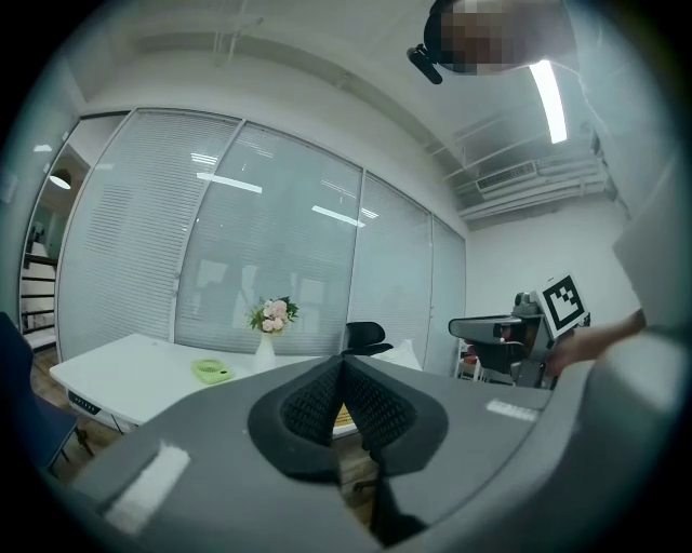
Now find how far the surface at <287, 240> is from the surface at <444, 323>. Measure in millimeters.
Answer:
Roughly 2006mm in a straight line.
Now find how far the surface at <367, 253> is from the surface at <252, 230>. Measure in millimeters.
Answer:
Roughly 825mm in a straight line.
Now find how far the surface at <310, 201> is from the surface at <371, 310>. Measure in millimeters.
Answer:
Roughly 926mm in a straight line.
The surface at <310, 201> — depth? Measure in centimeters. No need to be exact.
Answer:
Approximately 106cm.
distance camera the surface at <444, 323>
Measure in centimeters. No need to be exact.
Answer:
Its depth is about 184cm.
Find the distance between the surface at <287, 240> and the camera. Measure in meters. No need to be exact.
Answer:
I'd estimate 0.96m.
